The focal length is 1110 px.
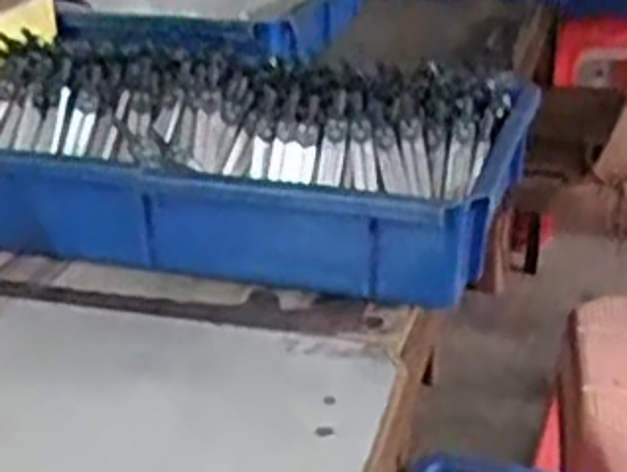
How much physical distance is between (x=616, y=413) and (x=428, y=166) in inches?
12.20

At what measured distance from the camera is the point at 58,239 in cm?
74.0

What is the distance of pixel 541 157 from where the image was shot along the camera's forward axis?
1.651 meters

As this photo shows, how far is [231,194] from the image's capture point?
0.694 metres

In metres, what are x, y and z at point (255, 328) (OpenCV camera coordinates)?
(-0.035, 0.056, 0.663)

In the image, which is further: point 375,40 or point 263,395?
point 375,40

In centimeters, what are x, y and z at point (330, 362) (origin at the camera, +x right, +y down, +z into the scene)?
(0.9, 7.1, 62.3)

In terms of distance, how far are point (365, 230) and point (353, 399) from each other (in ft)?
0.422

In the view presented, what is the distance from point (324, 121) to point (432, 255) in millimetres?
116

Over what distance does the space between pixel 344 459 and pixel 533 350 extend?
165.2 centimetres

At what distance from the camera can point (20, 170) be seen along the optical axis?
72.9 centimetres

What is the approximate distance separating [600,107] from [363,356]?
1.074m

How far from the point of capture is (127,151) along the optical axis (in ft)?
2.383

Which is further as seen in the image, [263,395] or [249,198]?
[249,198]

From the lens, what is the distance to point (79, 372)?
61.7cm

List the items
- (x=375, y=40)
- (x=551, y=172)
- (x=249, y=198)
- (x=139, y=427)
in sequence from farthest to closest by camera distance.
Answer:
1. (x=551, y=172)
2. (x=375, y=40)
3. (x=249, y=198)
4. (x=139, y=427)

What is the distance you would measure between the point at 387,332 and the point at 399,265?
5.3 cm

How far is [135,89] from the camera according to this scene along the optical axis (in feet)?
2.523

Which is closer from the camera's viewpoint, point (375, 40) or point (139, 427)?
point (139, 427)

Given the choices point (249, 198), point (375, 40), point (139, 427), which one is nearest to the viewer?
point (139, 427)

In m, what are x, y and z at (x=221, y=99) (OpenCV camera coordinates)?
(-0.061, -0.090, 0.748)

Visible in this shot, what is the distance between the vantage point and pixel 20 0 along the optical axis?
103.4cm

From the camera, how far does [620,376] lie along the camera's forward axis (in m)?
0.985
